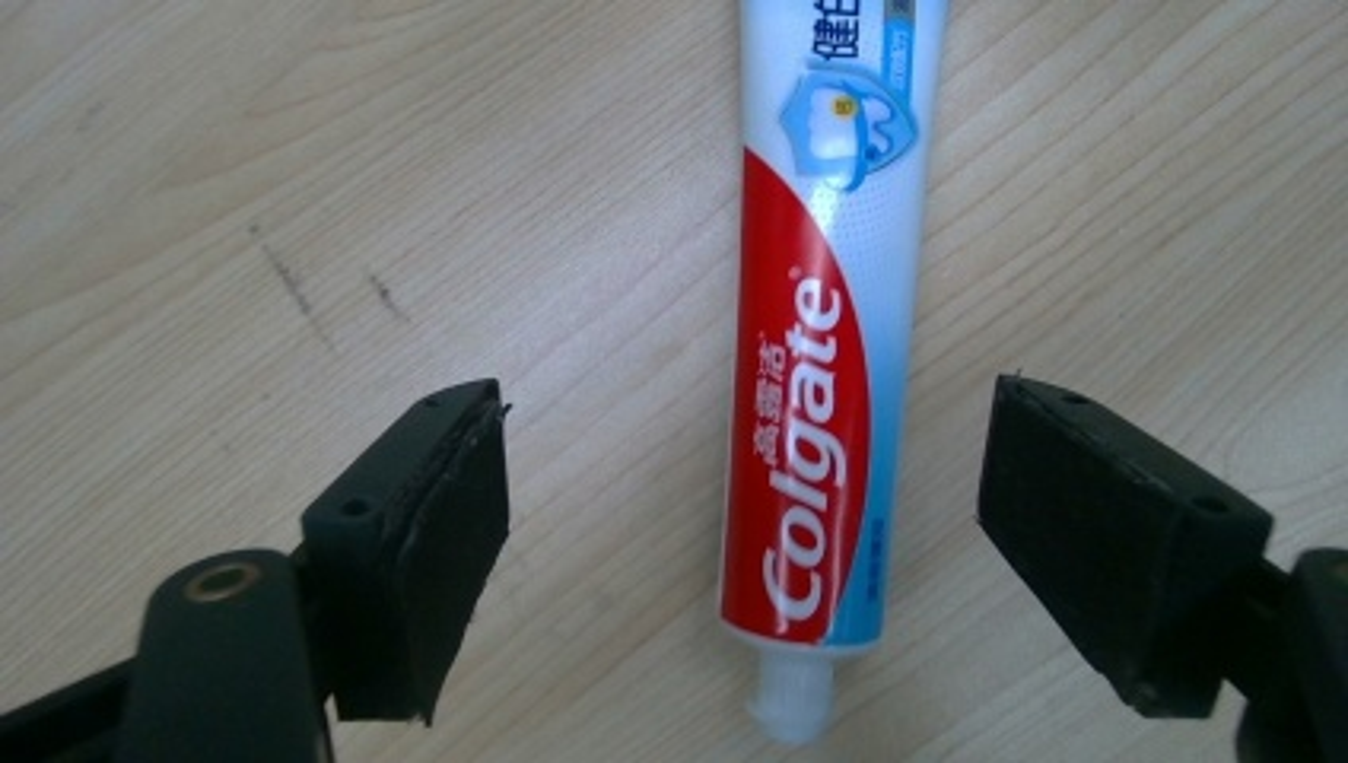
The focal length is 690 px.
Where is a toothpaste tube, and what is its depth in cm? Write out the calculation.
Location: (840, 55)
Edge pixels: (736, 367), (904, 373)
Span in pixels = √((904 - 736)² + (373 - 367)²) = 168 px
True span ≈ 3.8 cm
Distance = focal length × true span / span in pixels = 690 × 3.8 / 168 = 15.6 cm
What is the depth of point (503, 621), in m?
0.188
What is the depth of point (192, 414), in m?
0.195
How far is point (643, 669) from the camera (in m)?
0.185
